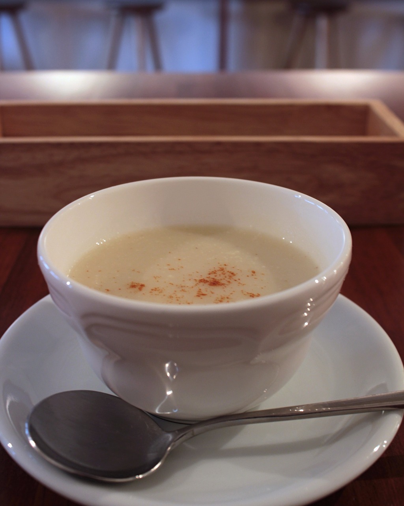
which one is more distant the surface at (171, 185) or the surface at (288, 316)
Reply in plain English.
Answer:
The surface at (171, 185) lies farther out.
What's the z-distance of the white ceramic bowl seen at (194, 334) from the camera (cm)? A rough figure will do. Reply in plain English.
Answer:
I'd estimate 27 centimetres.
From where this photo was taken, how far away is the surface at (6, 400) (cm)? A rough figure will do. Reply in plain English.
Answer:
Its depth is about 31 centimetres.
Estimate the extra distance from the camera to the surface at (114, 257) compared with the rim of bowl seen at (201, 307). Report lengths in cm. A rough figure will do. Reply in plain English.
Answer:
Approximately 9 centimetres.
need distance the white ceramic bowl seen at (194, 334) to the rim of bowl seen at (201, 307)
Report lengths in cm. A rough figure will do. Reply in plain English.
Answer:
It comes to 1 centimetre.
